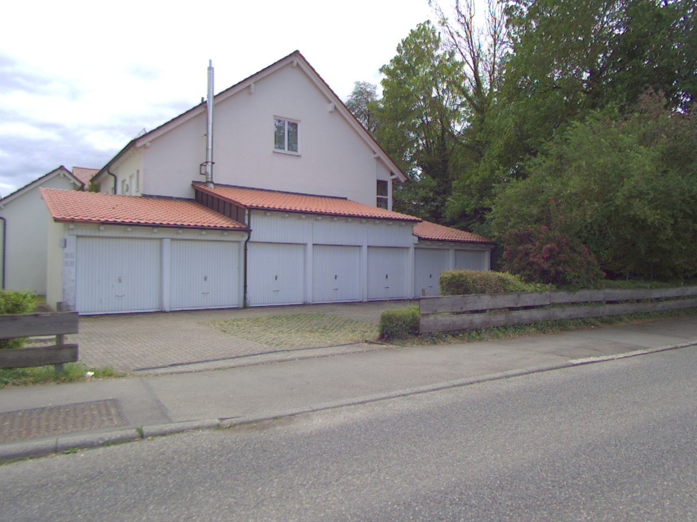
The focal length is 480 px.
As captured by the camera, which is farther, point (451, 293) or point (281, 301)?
point (281, 301)

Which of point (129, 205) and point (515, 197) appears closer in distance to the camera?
point (515, 197)

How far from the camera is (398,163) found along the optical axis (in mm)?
30576

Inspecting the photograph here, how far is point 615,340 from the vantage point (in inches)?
354

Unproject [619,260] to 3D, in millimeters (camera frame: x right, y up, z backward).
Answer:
(8239, 26, -14737)

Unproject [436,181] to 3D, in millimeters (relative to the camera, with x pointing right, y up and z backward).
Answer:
(6011, 5217, -33115)

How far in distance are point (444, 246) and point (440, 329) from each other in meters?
13.2

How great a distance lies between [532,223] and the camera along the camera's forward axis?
11513mm

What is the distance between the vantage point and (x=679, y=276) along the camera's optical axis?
15632mm

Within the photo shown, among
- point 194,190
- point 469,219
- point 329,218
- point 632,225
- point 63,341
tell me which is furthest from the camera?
point 469,219

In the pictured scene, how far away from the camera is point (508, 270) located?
10.5m

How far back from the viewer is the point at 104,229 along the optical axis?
13566 millimetres

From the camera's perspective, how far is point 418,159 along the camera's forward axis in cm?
3271

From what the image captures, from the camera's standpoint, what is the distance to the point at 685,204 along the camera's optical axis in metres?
13.6

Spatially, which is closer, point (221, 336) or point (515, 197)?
point (221, 336)

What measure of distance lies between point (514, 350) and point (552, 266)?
15.4 ft

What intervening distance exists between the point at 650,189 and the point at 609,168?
115 cm

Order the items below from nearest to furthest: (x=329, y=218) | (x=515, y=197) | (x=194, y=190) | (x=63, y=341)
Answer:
1. (x=63, y=341)
2. (x=515, y=197)
3. (x=329, y=218)
4. (x=194, y=190)

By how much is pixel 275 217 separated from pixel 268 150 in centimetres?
641

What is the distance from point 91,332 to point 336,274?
9920 millimetres

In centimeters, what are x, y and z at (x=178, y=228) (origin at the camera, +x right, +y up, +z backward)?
(-518, 95, -1471)

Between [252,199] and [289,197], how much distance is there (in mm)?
3199

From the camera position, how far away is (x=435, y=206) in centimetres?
3112
